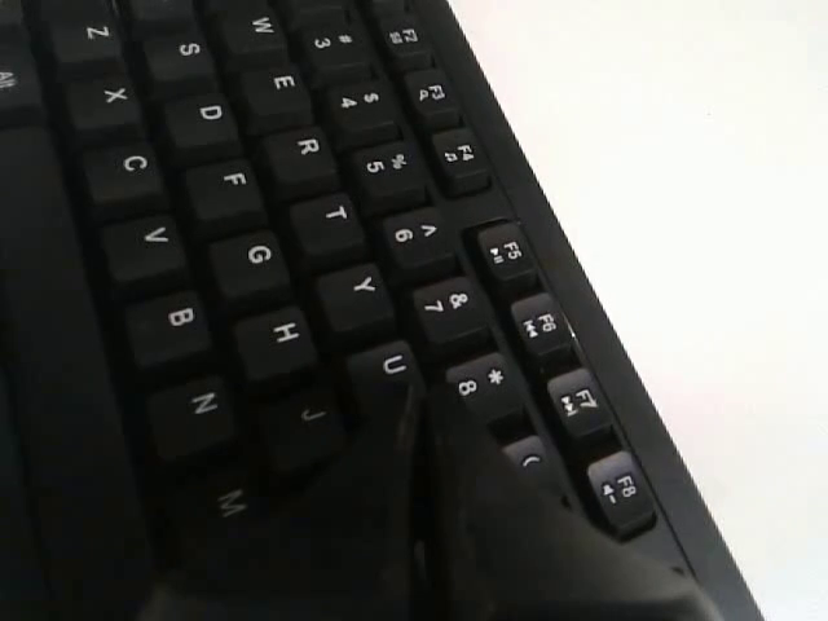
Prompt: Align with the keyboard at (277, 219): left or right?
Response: Confirmed: left.

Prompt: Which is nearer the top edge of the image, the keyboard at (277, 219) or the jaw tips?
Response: The keyboard at (277, 219) is closer to the top edge than the jaw tips.

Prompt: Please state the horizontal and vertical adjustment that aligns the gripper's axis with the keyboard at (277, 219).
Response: Move the gripper 32 mm to the left and 37 mm up.

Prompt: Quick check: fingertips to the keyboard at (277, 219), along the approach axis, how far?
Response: Roughly 41 mm.

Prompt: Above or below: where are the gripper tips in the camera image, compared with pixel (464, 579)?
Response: In the camera image, the gripper tips are above pixel (464, 579).

